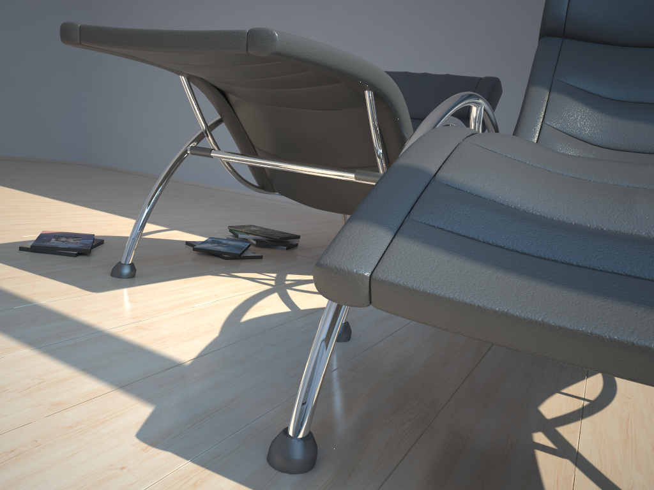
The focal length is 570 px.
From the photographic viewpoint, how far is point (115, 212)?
10.3 feet

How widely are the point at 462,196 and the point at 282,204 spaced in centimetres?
433

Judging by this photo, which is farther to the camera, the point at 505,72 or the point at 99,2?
the point at 99,2

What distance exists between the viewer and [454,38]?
14.7 feet

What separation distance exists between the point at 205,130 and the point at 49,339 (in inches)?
37.2

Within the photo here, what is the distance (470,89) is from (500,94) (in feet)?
0.63

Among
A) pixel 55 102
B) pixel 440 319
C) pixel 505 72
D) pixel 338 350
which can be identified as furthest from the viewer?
pixel 55 102

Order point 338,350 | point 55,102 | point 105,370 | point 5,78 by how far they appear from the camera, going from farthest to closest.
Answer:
point 55,102 → point 5,78 → point 338,350 → point 105,370

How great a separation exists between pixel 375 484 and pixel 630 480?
17.8 inches

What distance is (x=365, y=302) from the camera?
0.61 m

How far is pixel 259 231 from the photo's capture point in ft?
9.04

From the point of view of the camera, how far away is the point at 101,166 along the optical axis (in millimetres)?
6300

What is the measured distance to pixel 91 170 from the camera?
590cm

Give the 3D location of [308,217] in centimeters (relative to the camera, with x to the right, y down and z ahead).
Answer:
(-14, -20, 423)

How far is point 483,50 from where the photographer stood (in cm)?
439

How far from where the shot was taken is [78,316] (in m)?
1.36

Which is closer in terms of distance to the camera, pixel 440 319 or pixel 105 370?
pixel 440 319

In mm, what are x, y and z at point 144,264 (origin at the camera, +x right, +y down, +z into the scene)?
(-644, 69, 2002)

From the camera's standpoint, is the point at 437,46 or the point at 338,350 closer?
the point at 338,350

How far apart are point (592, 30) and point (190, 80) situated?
1.35 m

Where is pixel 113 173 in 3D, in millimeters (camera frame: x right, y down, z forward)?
(-2191, -730, 5808)

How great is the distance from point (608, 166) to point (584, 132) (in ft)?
3.03

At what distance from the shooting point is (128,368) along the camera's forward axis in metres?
1.11
